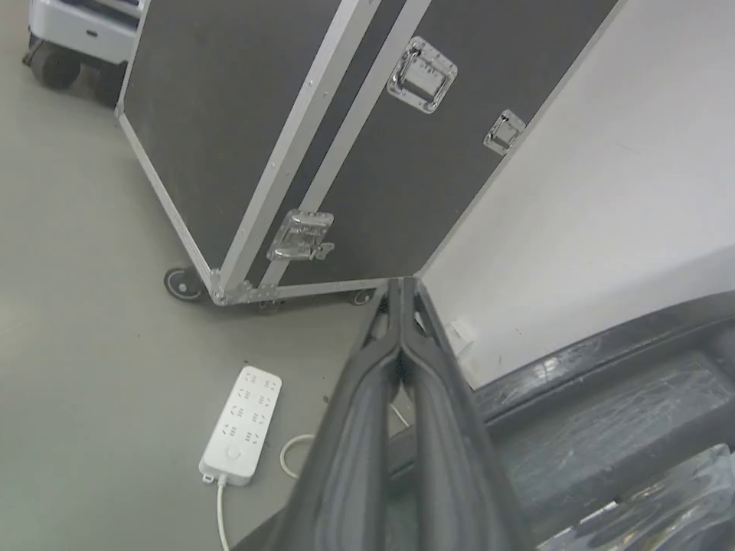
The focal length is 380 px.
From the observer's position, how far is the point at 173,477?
68.0 cm

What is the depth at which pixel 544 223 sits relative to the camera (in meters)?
0.986

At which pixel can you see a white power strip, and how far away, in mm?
[240, 424], 787 mm

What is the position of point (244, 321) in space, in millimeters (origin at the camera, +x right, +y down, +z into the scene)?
(-337, 129, 1072)

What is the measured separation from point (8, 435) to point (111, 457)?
0.156 m

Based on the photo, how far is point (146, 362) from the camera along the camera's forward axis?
843 mm

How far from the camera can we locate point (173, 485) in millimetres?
670

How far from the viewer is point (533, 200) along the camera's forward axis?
1.001m

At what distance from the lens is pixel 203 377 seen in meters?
0.875

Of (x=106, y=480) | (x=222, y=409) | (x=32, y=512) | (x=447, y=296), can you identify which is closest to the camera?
(x=32, y=512)

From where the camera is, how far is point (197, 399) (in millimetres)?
822

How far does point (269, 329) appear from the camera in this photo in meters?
1.093

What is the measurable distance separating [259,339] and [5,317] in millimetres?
510

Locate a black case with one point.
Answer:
(225,115)

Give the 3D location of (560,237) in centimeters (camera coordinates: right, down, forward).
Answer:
(52.3, -10.1, 96.2)

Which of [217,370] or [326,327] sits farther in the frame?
[326,327]

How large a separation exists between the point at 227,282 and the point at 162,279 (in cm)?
38.9

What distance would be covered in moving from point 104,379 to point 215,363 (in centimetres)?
21.6

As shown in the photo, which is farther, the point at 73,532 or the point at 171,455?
the point at 171,455
